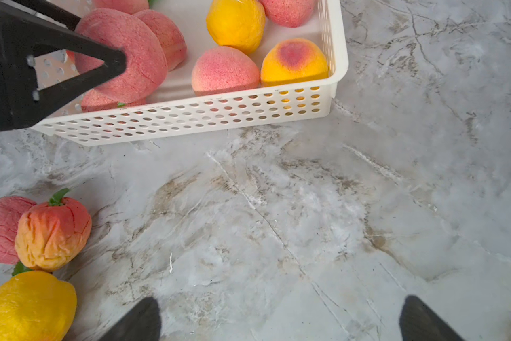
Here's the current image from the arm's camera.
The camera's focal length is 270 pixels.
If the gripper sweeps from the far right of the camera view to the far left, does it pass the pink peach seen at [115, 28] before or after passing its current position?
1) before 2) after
2)

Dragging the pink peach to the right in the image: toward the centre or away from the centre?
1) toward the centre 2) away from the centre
1)

